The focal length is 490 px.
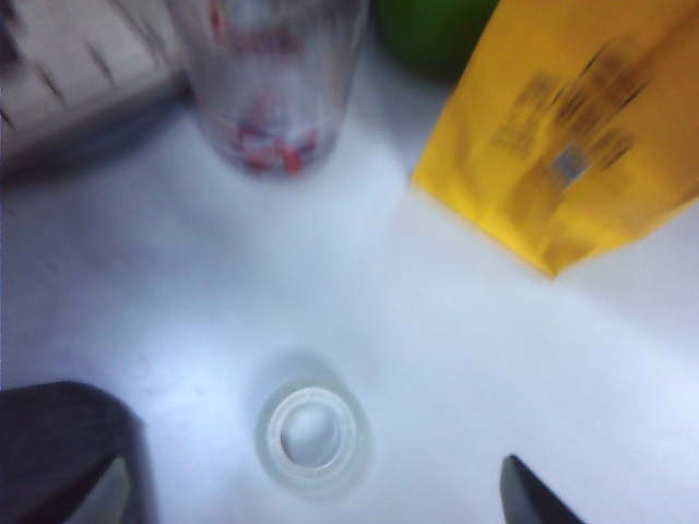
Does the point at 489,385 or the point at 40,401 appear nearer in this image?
the point at 40,401

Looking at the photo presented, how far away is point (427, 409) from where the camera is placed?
9.09 inches

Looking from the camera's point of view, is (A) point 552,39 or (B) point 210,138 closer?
(A) point 552,39

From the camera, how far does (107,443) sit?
18.9cm

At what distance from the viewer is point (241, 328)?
23.2 centimetres

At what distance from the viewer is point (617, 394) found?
247mm

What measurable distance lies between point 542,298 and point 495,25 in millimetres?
143

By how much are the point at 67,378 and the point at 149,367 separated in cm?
3.3

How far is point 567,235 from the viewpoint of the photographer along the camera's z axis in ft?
0.76

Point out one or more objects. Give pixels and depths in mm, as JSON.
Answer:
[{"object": "bag", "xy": [568, 143], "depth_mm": 191}, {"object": "tape", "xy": [314, 438], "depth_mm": 219}]

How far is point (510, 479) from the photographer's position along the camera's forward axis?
0.09 metres

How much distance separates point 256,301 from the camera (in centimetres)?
23.8

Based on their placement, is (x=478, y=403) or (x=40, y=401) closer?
(x=40, y=401)

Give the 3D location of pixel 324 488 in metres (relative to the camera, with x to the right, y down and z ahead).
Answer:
(-0.014, 0.096, 0.212)

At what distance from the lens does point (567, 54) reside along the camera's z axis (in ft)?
0.54

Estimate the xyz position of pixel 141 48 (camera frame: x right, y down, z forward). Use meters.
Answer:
(-0.104, -0.103, 0.240)

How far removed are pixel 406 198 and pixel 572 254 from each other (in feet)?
0.29
